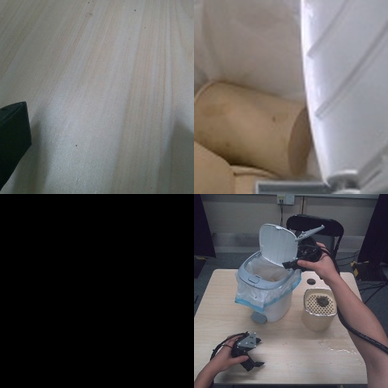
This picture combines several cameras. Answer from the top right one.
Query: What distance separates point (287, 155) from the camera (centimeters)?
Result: 28.5 centimeters
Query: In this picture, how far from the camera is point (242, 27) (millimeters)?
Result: 284 millimeters
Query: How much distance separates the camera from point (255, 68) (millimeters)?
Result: 313 millimeters
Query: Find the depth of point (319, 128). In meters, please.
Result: 0.165 meters
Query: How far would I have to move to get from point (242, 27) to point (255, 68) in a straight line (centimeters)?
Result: 4.1 centimeters
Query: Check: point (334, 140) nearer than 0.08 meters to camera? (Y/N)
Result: N
